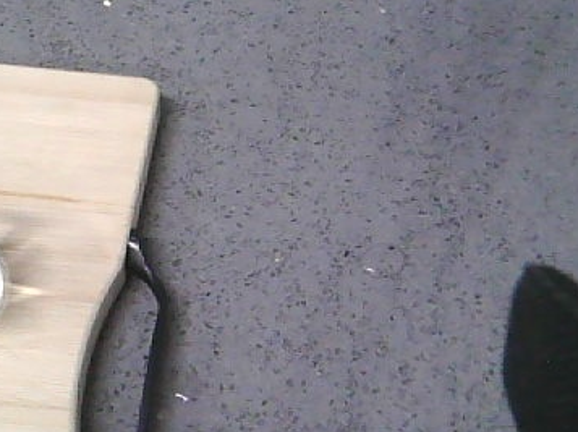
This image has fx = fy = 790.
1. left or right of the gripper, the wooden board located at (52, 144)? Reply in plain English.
Hmm, left.
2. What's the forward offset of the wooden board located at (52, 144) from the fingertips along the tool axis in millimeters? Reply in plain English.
227 mm more.
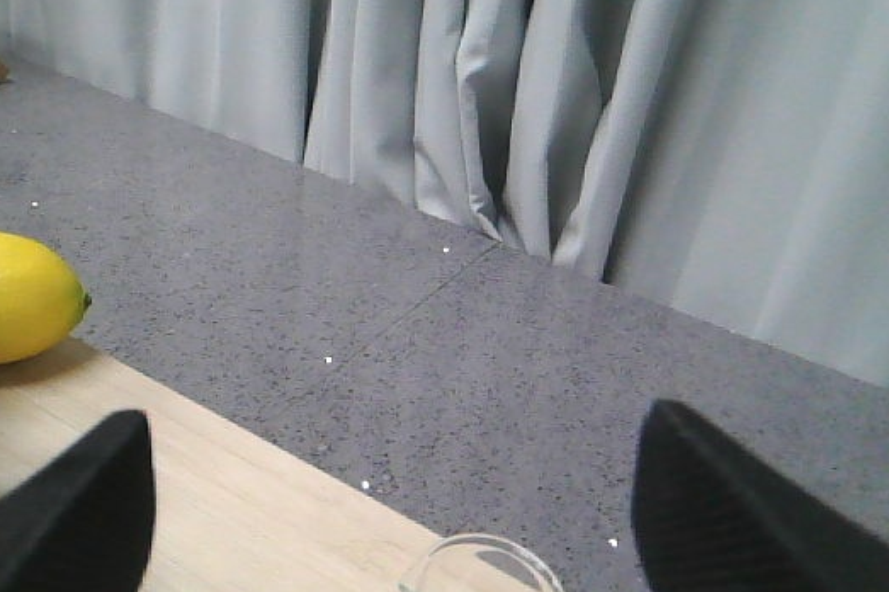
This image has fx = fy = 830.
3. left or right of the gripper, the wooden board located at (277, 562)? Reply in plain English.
Hmm, left.
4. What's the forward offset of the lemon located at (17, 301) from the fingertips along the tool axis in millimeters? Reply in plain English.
251 mm more.
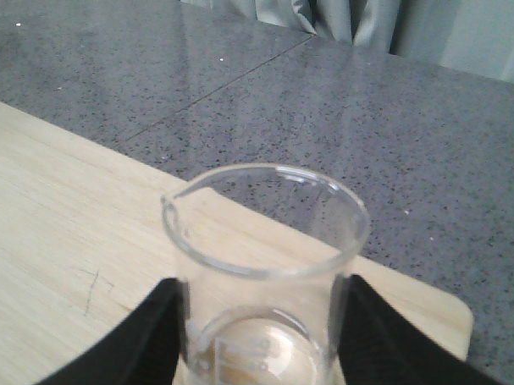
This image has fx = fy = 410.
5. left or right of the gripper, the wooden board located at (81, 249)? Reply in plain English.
Hmm, left.
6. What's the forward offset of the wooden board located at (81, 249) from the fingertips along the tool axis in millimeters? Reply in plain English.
53 mm more.
